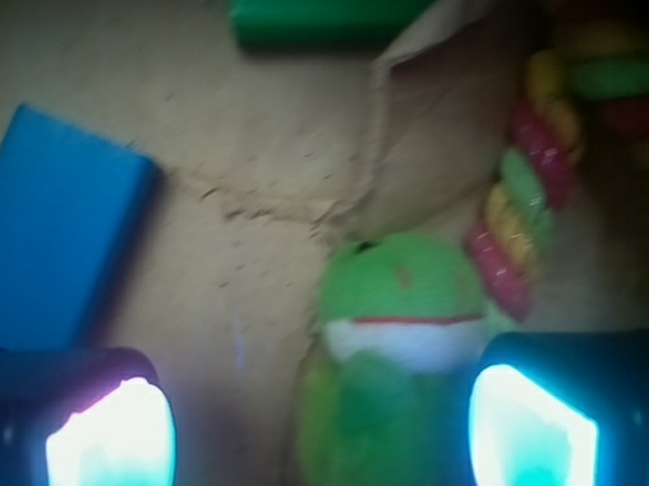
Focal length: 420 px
Question: Measured from the camera, is the green animal at (391, 355) farther than the surface at (336, 100)?
Answer: No

Question: Tell me how far into the scene the surface at (205, 231) sits, measured from the camera.
Answer: About 10.3 cm

Question: Estimate how far from the lens the surface at (420, 403) is.
Answer: About 7.5 cm

Question: what depth is the surface at (389, 177) at
Answer: About 9.3 cm

Question: what is distance of the surface at (422, 152) to the camera
Answer: About 9.4 cm

Question: How much distance separates the camera from the surface at (516, 260)?
Answer: About 9.6 cm

Question: Give me the depth of the surface at (509, 283).
Answer: About 9.7 cm

